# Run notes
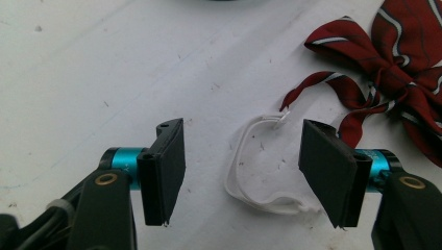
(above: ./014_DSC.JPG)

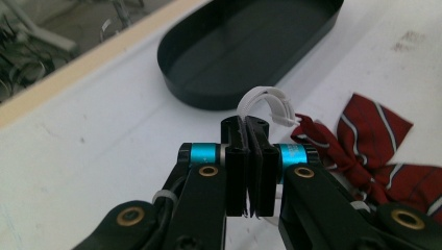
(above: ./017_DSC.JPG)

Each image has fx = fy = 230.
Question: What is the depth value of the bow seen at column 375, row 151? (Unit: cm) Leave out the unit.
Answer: 21.1

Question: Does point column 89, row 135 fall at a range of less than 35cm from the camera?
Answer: Yes

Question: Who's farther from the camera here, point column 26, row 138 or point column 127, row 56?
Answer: point column 127, row 56

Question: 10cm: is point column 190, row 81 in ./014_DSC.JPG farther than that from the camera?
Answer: Yes

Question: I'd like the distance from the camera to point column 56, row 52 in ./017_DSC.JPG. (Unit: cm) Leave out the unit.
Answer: 134.6

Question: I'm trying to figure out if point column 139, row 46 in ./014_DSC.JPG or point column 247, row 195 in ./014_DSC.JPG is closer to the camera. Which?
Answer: point column 247, row 195 in ./014_DSC.JPG

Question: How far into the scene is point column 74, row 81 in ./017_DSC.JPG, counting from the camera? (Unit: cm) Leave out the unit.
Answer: 32.9

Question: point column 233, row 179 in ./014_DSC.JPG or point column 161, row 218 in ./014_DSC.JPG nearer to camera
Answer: point column 161, row 218 in ./014_DSC.JPG

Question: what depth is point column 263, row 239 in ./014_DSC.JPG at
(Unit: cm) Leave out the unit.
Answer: 13.4

